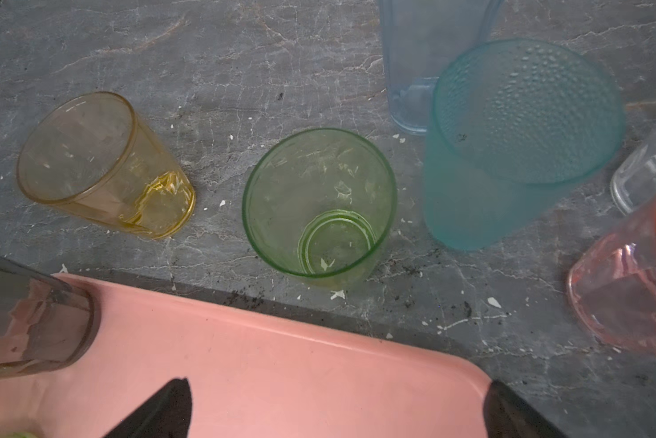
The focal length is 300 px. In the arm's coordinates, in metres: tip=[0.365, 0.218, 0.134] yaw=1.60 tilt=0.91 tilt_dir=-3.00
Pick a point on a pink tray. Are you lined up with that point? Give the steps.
Pink tray: at (321, 408)
Spot straight below the gripper: (357, 380)
Offset right in the image ≈ -0.024 m
Offset up in the image ≈ -0.015 m
Image right, in the arm's axes = (cos(yaw), sin(yaw)) = (cos(1.60), sin(1.60)) = (-0.029, 1.000)
Image up, in the arm's axes = (-sin(yaw), cos(yaw)) = (-1.000, -0.029)
Move = offset right · image right + offset up · image up = -0.024 · (-0.029, 1.000) + (-0.015) · (-1.000, -0.029) = (0.016, -0.024) m
New position = tip + move = (0.365, 0.218) + (0.016, -0.024) = (0.381, 0.194) m
Distance to move = √(0.016² + (-0.024)²) = 0.029 m
Lined up (within 0.02 m)? 0.029 ≥ 0.02, so no
